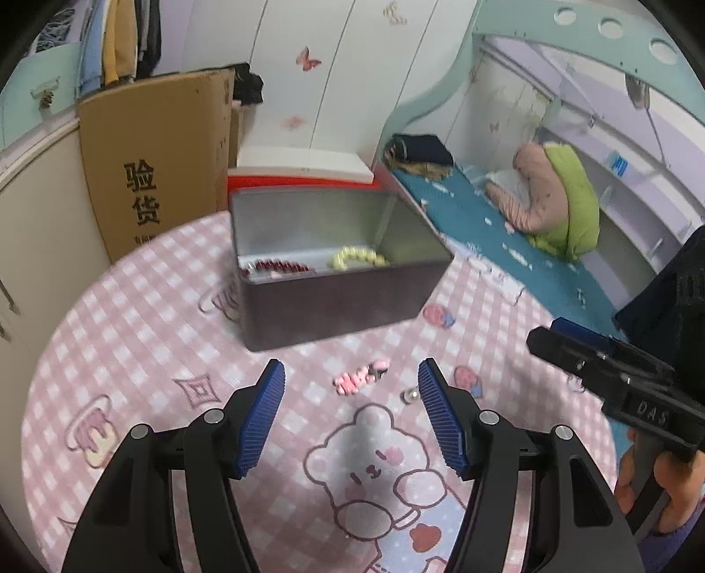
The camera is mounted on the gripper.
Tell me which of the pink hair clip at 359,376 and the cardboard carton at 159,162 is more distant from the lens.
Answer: the cardboard carton
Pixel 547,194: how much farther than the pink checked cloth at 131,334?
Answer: 90.4 centimetres
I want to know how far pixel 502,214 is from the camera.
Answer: 129.3 centimetres
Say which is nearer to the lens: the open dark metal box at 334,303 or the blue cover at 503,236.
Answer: the open dark metal box
